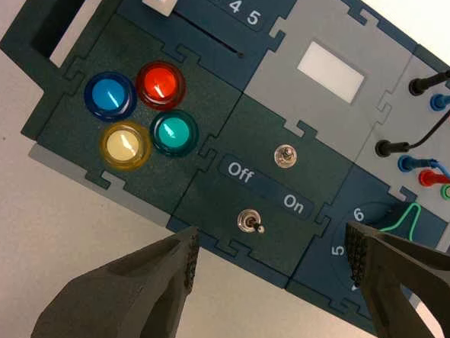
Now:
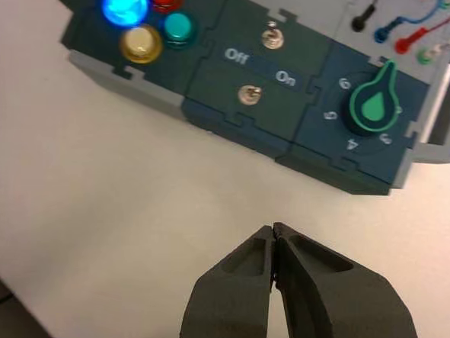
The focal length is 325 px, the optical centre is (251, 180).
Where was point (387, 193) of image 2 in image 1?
out of view
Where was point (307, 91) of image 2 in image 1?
[316, 220]
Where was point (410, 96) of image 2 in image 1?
[427, 234]
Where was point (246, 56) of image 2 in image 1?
[251, 173]
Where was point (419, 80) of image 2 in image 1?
[439, 217]
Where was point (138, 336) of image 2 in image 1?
out of view
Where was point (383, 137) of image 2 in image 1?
hidden
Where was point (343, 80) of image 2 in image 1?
[357, 211]
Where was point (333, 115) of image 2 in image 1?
[341, 250]
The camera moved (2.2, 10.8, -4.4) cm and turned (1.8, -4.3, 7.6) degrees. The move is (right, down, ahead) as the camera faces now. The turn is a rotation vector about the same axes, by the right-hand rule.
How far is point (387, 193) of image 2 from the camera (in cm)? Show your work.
In image 1: out of view, so can't triangulate
Depth by eye ≈ 29.2 cm
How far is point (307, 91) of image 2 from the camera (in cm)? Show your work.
In image 1: (316, 220)
Lens distortion: small
With the camera's turn undone = (316, 220) rotated by (-1.8, 4.3, -7.6) degrees = (348, 220)
Parallax in y = 220 - 91 = 129 px
Pixels from centre = 220 - 180 = 40 px
Depth = (focal length · move down - pixels from centre · move ahead) / parallax = (325 · 10.8 - 40 · (-4.4)) / 129 = (3510 - (-176)) / 129 = 3686 / 129 = 28.6 cm
